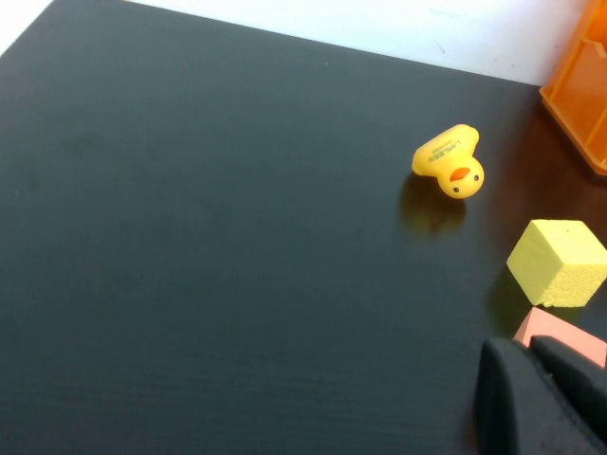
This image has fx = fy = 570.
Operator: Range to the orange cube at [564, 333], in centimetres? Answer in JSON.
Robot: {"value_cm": 26.5}
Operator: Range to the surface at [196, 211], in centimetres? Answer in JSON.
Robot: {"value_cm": 33.1}
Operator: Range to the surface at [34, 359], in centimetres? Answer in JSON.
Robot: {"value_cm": 23.8}
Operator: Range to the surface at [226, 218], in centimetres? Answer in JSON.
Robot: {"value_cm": 33.3}
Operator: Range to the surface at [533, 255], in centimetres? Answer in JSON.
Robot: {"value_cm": 33.3}
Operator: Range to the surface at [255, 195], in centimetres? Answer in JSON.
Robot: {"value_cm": 35.5}
